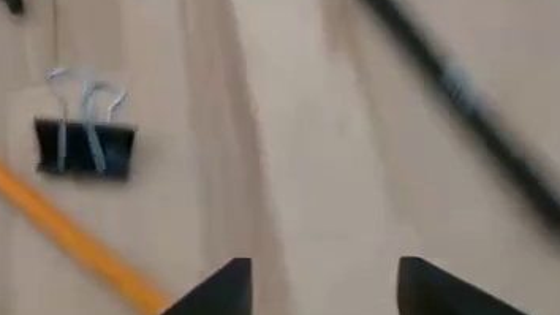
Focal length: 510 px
If horizontal pixel positions are counted from the image's right edge, is the orange pencil located at (19, 189)'s value smaller or larger than the gripper's?
Answer: Larger
Which side should I shove the orange pencil located at (19, 189) from, right or left, so it slides out of the frame across the closer side edge?
Answer: Right
